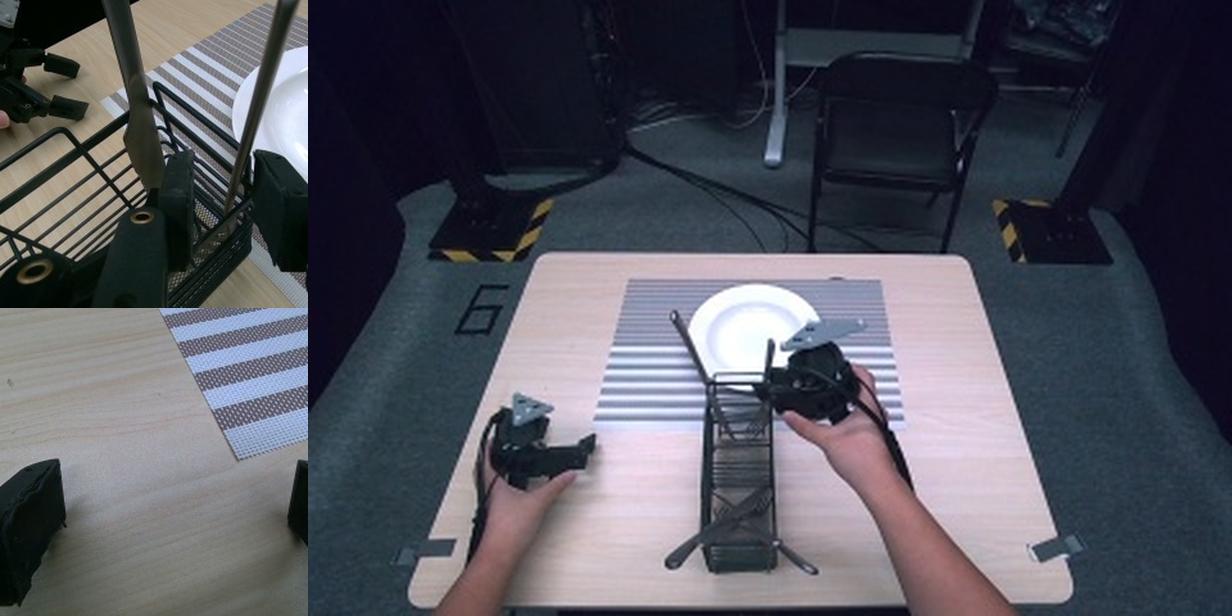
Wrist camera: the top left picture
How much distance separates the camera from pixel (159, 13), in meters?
0.457 meters
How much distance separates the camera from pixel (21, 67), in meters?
0.355 meters
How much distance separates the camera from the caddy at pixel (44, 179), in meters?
0.145 meters
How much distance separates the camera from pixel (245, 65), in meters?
0.340 meters
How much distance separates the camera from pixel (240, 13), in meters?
0.410 meters
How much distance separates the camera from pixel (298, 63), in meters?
0.280 meters
